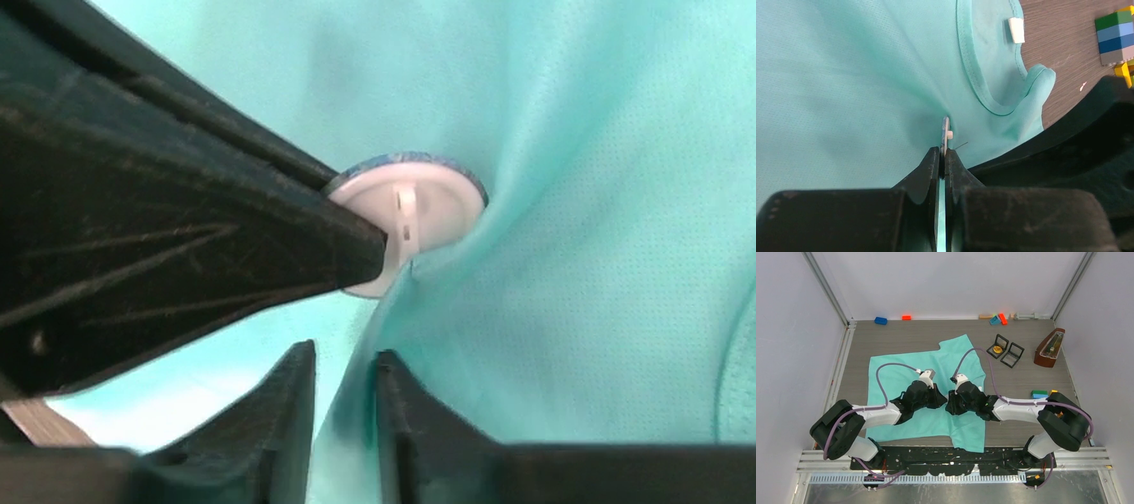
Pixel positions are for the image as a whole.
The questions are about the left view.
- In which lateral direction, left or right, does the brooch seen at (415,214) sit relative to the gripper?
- Should be right.
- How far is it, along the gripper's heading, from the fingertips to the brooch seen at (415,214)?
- 9 mm ahead.
